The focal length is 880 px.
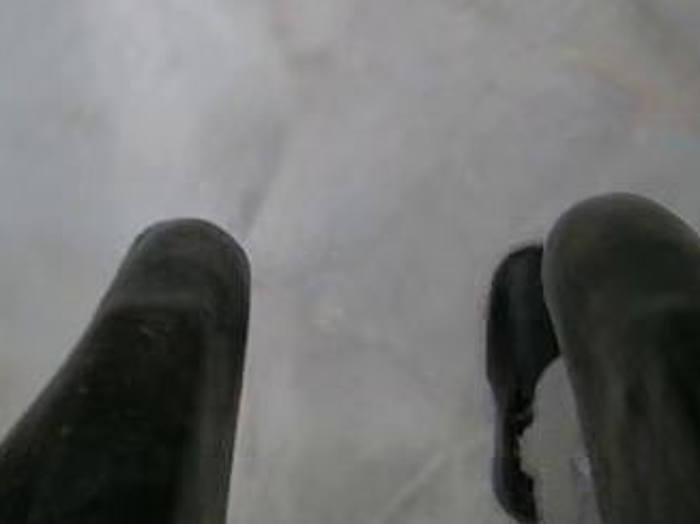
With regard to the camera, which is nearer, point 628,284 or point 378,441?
point 628,284

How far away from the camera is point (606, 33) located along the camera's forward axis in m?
0.614

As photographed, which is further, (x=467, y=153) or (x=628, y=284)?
(x=467, y=153)

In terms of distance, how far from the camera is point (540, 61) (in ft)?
2.026

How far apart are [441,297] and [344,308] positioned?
0.228 ft

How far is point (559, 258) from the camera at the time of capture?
3.98 inches

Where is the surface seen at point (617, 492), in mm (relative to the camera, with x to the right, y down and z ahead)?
(24, 21, 81)

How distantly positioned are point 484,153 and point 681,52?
15.7 cm

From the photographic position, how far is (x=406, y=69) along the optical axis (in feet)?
2.045

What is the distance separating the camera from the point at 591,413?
0.088 m

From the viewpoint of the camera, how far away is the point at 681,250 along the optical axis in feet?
0.289

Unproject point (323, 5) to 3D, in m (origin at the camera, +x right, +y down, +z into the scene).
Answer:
(-0.019, -0.186, 0.626)

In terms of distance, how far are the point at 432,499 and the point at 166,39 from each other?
15.10 inches

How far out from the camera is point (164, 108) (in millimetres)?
636

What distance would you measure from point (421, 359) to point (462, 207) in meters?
0.112

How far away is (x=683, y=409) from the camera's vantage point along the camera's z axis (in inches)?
2.72

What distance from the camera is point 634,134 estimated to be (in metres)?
0.614

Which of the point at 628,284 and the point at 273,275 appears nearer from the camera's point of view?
the point at 628,284

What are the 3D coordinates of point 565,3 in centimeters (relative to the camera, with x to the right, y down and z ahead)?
(15.4, -18.5, 61.6)

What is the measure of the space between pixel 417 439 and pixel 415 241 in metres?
0.140

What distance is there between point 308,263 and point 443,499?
0.193 m
